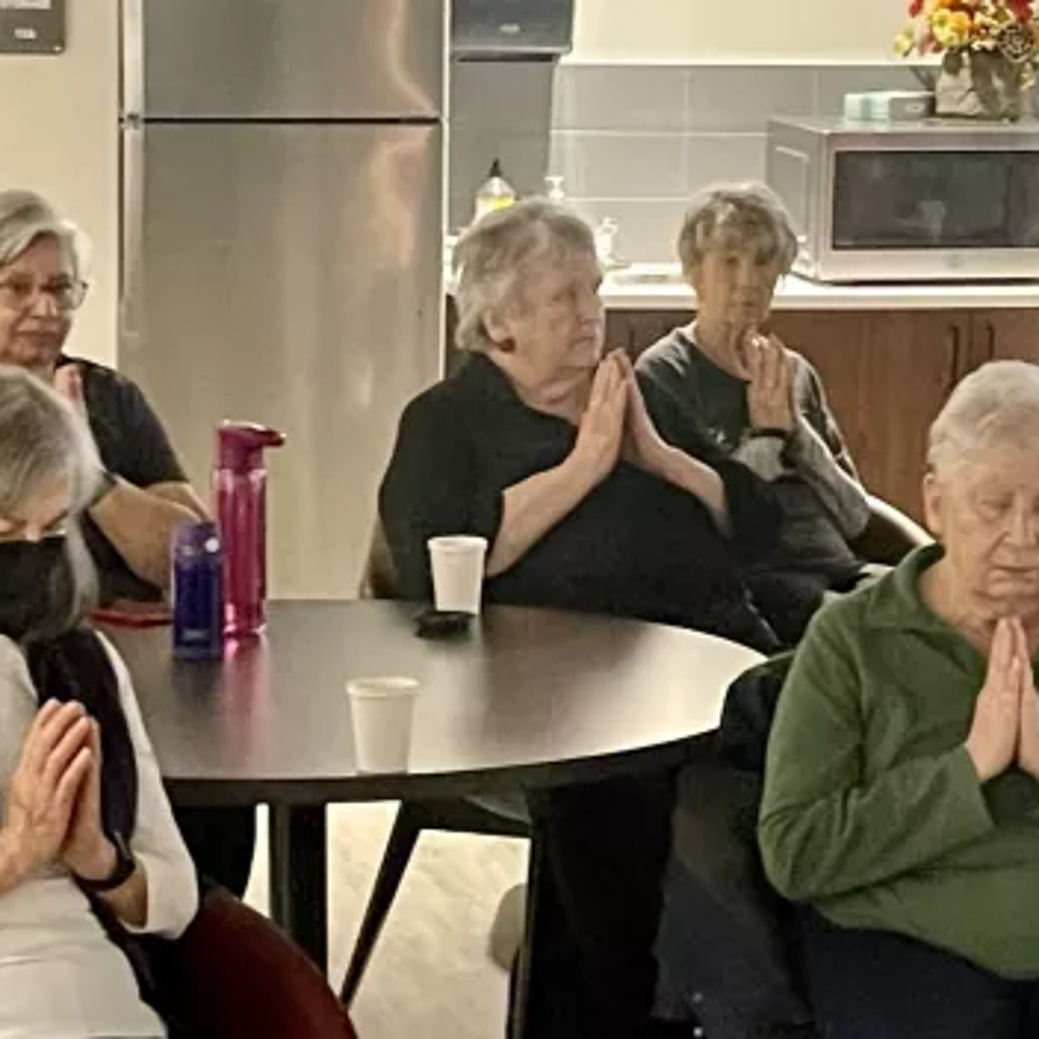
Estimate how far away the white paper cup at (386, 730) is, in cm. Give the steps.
Opposite edges: (381, 677), (381, 773)
Actual size ≈ 9.2 cm
Apparent size = 773 − 677 = 96 px
Focal length ≈ 2980 px
Depth = focal length × actual size ÷ apparent size = 2980 × 9.2 ÷ 96 = 285.6 cm
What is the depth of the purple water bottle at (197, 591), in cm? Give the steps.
Opposite edges: (199, 520), (198, 662)
Actual size ≈ 16.1 cm
Apparent size = √((199 − 198)² + (662 − 520)²) = 142 px
Depth = focal length × actual size ÷ apparent size = 2980 × 16.1 ÷ 142 = 337.9 cm
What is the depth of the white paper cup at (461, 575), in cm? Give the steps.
Opposite edges: (457, 535), (457, 613)
Actual size ≈ 9.4 cm
Apparent size = 613 − 535 = 78 px
Depth = focal length × actual size ÷ apparent size = 2980 × 9.4 ÷ 78 = 359.1 cm
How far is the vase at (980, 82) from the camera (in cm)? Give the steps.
Opposite edges: (933, 86), (1026, 86)
Actual size ≈ 20.1 cm
Apparent size = 1026 − 933 = 93 px
Depth = focal length × actual size ÷ apparent size = 2980 × 20.1 ÷ 93 = 644.1 cm
